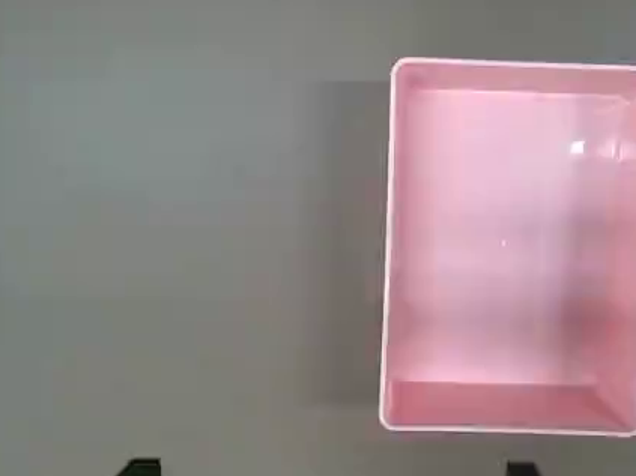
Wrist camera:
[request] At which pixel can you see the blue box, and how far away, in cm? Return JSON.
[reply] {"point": null, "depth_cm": null}
[request] depth of point (423, 135)
Report lengths in cm. Return JSON.
[reply] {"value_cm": 57.6}
[request] What's the distance from my viewpoint to the pink box at (530, 244)? Report lengths in cm. Return JSON.
[reply] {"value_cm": 57.7}
